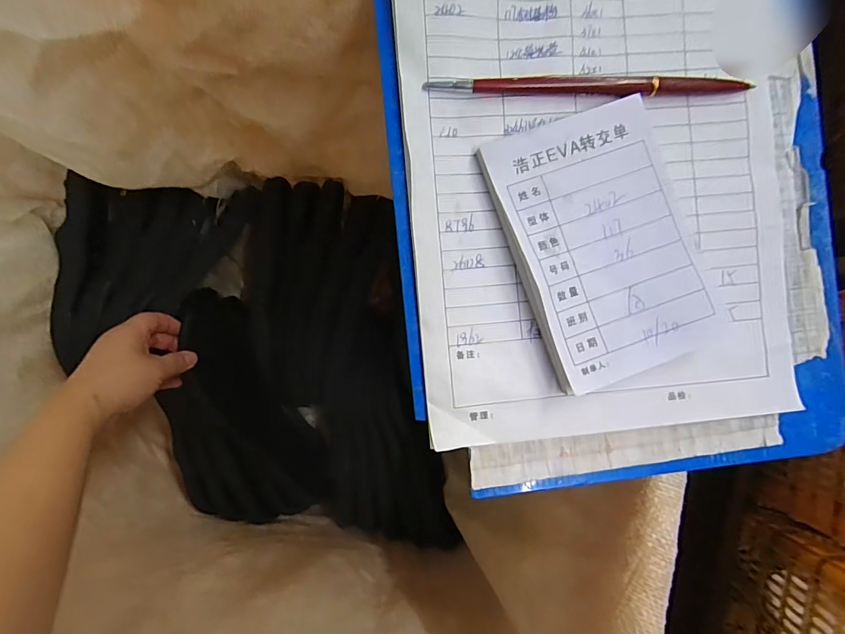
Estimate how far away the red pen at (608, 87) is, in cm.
21.9
